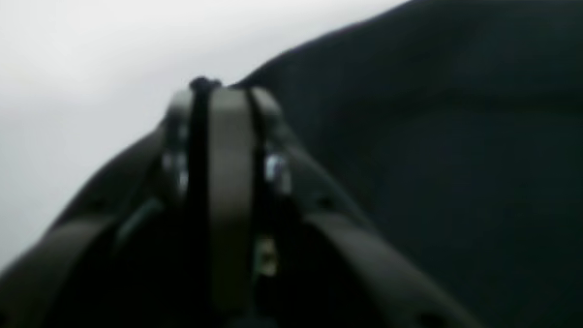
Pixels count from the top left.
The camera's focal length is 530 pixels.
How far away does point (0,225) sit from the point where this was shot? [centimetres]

18.6 centimetres.

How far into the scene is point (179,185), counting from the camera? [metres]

0.094 metres.

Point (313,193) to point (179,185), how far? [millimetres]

24 millimetres.

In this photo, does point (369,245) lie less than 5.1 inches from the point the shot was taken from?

Yes.

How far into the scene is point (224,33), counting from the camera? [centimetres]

20.2 centimetres.

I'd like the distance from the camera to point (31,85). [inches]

7.8 inches.

